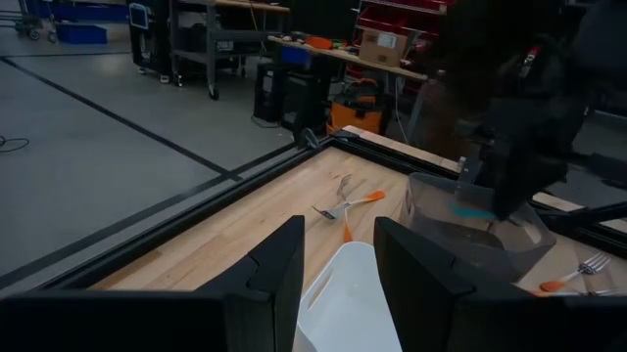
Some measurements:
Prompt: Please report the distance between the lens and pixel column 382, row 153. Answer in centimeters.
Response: The depth is 76.8cm.

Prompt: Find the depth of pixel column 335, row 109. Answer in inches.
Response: Approximately 107.3in.

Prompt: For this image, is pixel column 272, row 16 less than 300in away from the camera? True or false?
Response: True

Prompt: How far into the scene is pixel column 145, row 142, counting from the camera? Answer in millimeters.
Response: It's 2390mm away.

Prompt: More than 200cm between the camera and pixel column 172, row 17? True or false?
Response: True

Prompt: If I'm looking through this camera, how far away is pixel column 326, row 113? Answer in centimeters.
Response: It's about 300.5cm away.

